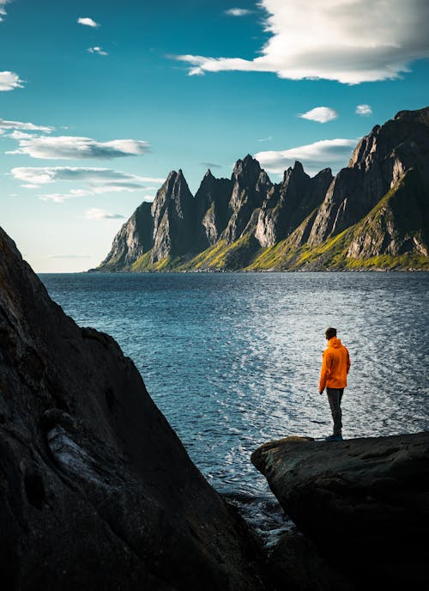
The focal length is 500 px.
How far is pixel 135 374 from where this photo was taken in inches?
587

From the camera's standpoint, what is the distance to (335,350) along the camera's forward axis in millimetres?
18094

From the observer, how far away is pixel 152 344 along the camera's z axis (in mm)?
52250

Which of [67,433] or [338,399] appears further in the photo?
[338,399]

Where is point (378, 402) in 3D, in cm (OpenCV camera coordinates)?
(906, 589, 2781)

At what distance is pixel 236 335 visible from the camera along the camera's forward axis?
5741 cm

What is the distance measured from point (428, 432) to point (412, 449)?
4.66 feet

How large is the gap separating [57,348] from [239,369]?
27.9 meters

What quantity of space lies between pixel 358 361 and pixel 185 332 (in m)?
25.0

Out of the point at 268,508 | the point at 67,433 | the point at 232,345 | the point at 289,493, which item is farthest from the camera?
the point at 232,345

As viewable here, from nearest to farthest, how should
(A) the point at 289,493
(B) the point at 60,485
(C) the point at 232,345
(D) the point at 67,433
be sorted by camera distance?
1. (B) the point at 60,485
2. (D) the point at 67,433
3. (A) the point at 289,493
4. (C) the point at 232,345

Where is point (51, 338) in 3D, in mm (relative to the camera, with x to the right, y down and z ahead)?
(-3541, 939, 10930)

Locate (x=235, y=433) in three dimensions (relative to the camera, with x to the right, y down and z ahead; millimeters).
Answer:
(982, 6435, 23578)

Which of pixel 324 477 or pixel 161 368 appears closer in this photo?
pixel 324 477

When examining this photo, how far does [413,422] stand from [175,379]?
55.4ft

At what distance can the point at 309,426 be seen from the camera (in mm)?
23938

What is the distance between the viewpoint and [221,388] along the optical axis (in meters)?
32.3

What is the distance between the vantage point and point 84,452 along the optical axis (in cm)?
865

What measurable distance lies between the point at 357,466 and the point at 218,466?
8.83 metres

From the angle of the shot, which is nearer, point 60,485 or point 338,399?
point 60,485

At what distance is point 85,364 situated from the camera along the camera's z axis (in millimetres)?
12141

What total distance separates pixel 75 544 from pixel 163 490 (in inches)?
191

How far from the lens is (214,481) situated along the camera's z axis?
18.4m
